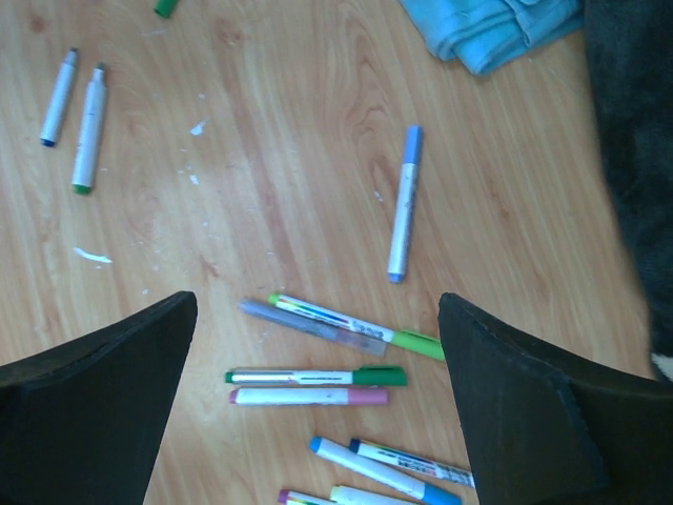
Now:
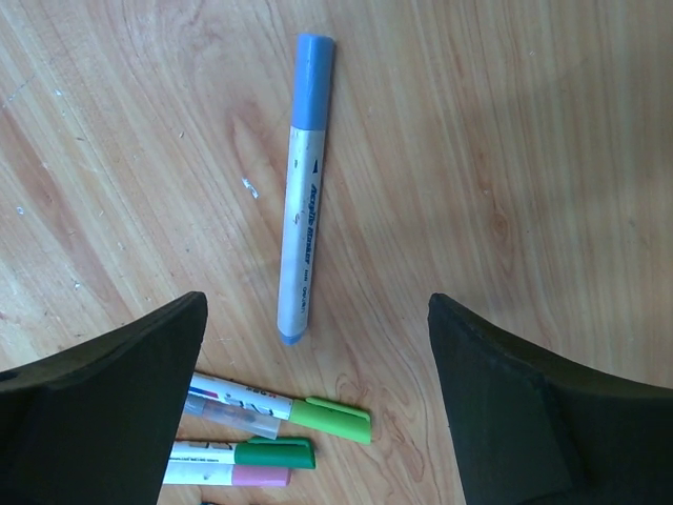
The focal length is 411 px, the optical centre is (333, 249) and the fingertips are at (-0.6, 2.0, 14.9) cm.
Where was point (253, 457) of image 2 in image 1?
[365, 376]
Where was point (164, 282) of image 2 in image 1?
[323, 250]
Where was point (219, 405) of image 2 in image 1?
[347, 331]
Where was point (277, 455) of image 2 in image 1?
[380, 375]
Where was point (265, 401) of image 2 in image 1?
[377, 327]
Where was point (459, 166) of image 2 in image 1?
[481, 185]
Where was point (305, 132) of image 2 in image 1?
[412, 164]
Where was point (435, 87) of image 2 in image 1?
[467, 151]
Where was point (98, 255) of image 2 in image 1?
[288, 233]
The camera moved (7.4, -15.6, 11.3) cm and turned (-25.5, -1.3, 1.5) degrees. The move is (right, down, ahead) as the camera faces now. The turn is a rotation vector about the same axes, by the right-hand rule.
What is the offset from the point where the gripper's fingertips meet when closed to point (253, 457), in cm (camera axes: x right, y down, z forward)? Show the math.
In image 1: (365, 376)
Lens distortion: small
Without the rotation = (365, 376) rotated by (25.5, 1.3, -1.5) degrees = (374, 188)
Parallax in y = 188 - 457 = -269 px
Pixels from centre = 188 - 249 = -61 px
Depth = (focal length * move down - pixels from centre * move ahead) / parallax = (411 * (-15.6) - (-61) * 11.3) / (-269) = (-6411.6 - (-689.3)) / (-269) = -5722.3 / (-269) = 21.3 cm
Right of the camera = (x - centre x) * depth / focal length = (253 - 333) * 21.3 / 411 = -4.1 cm
Down from the camera = (y - centre y) * depth / focal length = (457 - 249) * 21.3 / 411 = 10.8 cm
Offset = (right, down, depth) - fingertips = (-4.1, 10.8, 21.3) - (-0.6, 2.0, 14.9) = (-3.5, 8.8, 6.4) cm
Between the fingers? no
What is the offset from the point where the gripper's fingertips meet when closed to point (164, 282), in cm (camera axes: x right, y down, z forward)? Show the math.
In image 1: (323, 250)
Lens distortion: small
Without the rotation = (323, 250) rotated by (25.5, 1.3, -1.5) degrees = (329, 54)
Parallax in y = 54 - 282 = -228 px
Pixels from centre = 54 - 249 = -195 px
Depth = (focal length * move down - pixels from centre * move ahead) / parallax = (411 * (-15.6) - (-195) * 11.3) / (-228) = (-6411.6 - (-2203.5)) / (-228) = -4208.1 / (-228) = 18.5 cm
Right of the camera = (x - centre x) * depth / focal length = (164 - 333) * 18.5 / 411 = -7.6 cm
Down from the camera = (y - centre y) * depth / focal length = (282 - 249) * 18.5 / 411 = 1.5 cm
Offset = (right, down, depth) - fingertips = (-7.6, 1.5, 18.5) - (-0.6, 2.0, 14.9) = (-7.0, -0.5, 3.6) cm
Between the fingers? no
